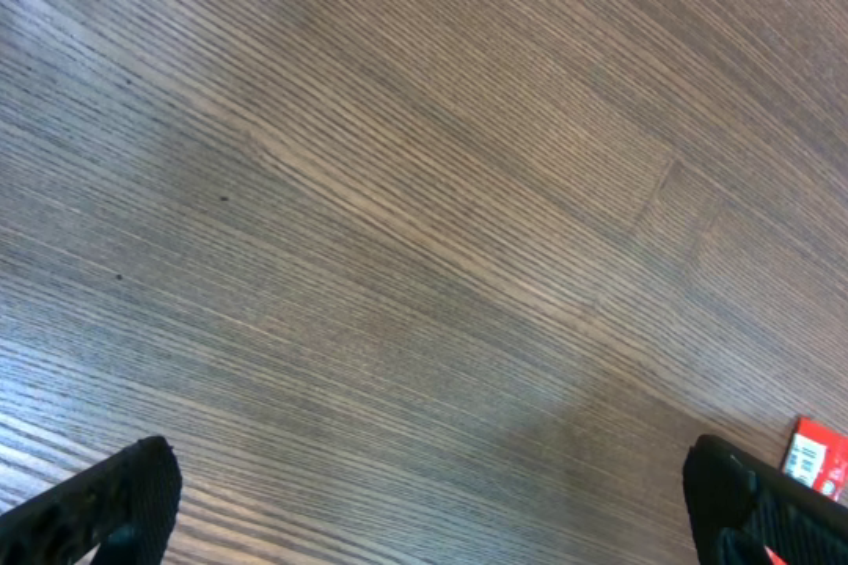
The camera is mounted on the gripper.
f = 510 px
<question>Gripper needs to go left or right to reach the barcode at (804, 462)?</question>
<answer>The answer is right.</answer>
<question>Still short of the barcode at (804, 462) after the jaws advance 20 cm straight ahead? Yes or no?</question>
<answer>No.</answer>
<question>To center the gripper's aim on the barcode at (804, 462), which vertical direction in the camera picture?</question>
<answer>Move down in the image.</answer>
